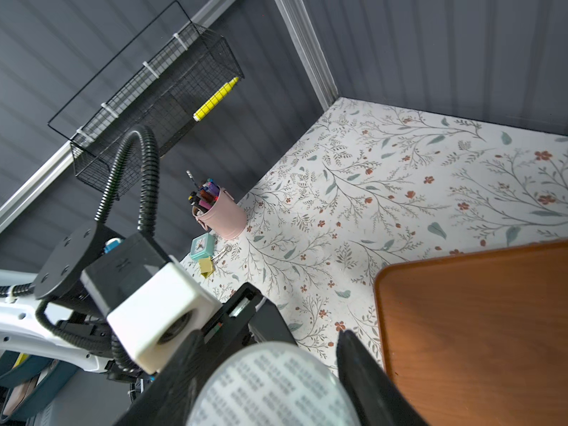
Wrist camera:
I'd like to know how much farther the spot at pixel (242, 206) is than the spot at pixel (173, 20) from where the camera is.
203 mm
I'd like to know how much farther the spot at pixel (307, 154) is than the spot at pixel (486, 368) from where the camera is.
392 mm
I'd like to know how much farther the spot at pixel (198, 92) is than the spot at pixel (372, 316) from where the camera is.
209 mm
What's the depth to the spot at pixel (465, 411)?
273 mm
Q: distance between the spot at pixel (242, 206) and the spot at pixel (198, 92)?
300 mm
